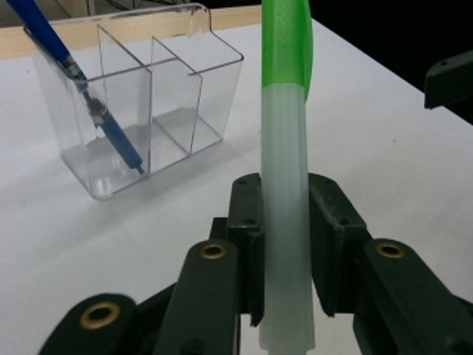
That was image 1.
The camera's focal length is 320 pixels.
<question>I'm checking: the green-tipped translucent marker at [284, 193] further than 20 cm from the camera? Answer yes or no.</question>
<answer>No</answer>
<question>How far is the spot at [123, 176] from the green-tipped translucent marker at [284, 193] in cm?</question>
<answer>17.9 cm</answer>
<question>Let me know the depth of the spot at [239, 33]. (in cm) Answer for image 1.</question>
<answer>46.2 cm</answer>
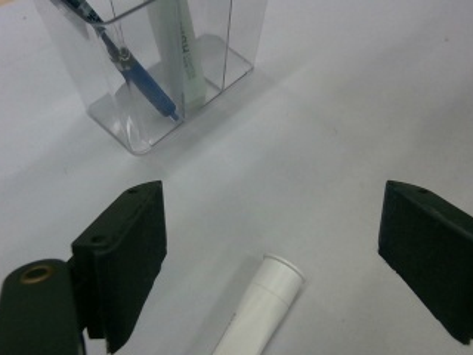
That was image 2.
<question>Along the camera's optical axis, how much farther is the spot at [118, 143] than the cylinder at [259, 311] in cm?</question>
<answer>6.5 cm</answer>
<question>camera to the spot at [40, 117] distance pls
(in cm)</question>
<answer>22.7 cm</answer>
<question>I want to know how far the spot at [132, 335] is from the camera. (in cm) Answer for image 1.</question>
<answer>5.7 cm</answer>
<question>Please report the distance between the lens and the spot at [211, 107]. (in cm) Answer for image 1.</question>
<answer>25.7 cm</answer>
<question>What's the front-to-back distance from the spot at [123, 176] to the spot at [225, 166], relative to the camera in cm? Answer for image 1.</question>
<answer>4.7 cm</answer>
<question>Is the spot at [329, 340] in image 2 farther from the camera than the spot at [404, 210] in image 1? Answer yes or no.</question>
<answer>No</answer>
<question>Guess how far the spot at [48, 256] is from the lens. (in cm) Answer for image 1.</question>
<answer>20.5 cm</answer>
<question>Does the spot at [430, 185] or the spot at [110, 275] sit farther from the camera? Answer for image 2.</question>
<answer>The spot at [430, 185]</answer>
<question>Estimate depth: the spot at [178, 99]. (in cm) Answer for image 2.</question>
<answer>20.9 cm</answer>
